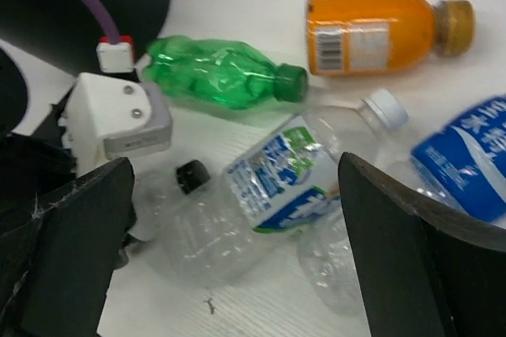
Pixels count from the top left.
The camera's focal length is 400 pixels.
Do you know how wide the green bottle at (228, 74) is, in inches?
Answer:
2.2 in
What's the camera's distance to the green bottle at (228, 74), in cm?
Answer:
34.3 cm
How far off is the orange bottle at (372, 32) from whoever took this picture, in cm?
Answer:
28.3 cm
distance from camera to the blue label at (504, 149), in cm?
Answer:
21.8 cm
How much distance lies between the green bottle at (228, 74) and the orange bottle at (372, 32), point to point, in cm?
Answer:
12.3 cm
